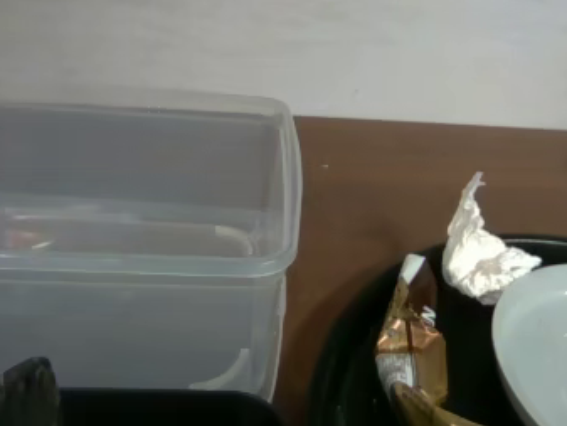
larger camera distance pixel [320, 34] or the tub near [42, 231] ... pixel [320, 34]
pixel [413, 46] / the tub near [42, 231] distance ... 41.2cm
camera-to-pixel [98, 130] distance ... 38.3cm
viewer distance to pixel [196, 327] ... 24.5cm
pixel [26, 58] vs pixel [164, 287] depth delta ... 34.6cm
